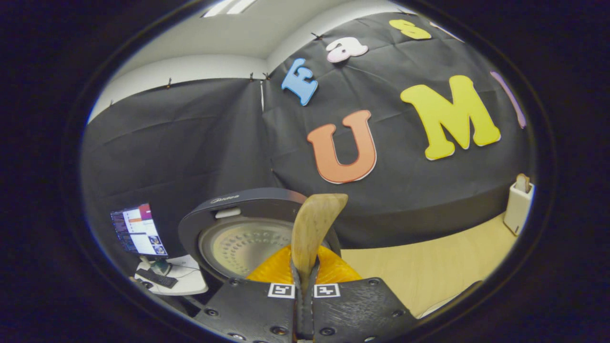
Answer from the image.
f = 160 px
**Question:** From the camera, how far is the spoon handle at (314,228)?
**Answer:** 3.8 in

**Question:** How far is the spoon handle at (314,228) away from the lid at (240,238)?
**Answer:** 4.6 in

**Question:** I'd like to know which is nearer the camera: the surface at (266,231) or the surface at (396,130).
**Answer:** the surface at (266,231)

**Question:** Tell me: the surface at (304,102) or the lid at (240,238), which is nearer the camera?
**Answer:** the lid at (240,238)

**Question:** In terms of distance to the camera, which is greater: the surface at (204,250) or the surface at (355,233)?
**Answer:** the surface at (355,233)

